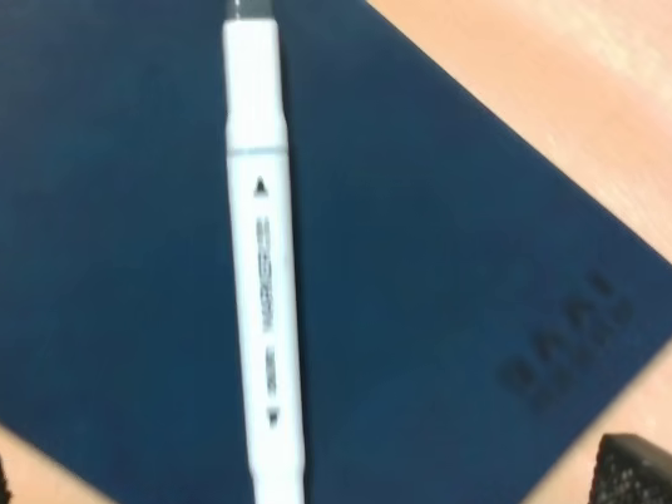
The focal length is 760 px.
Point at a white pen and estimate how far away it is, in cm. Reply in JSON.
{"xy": [265, 288], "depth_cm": 19.1}
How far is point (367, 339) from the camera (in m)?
0.21
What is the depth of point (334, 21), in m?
0.19
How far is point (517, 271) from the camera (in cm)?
20.9
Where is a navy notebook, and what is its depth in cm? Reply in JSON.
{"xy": [75, 251], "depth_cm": 20.5}
